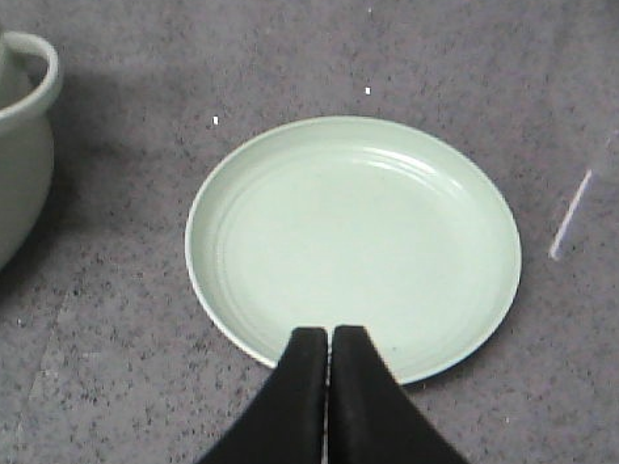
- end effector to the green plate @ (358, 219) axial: 11.1 inches
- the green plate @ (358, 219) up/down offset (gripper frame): Down 3.2 inches
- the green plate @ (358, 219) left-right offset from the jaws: Right 0.8 inches
